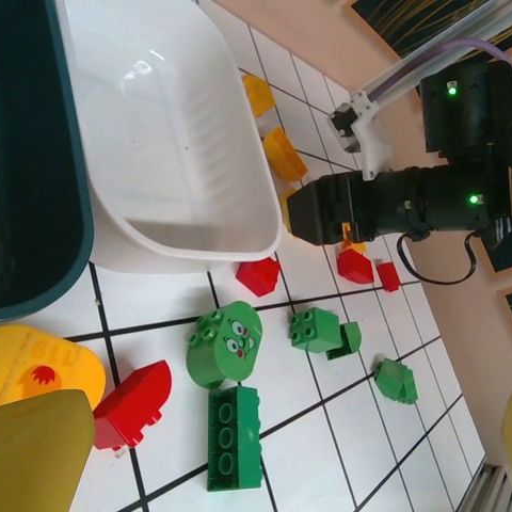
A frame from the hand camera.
1. Would panning the wrist camera slightly right bring the red lego at pixel x=128, y=410 nearer the image centre?
no
2. After turning the image 90 degrees clockwise, is the red lego at pixel x=128, y=410 below or above the yellow round brick at pixel x=14, y=363?
below
3. If the yellow round brick at pixel x=14, y=363 is the target, is a leftward correction in the camera view the wrong move?
no
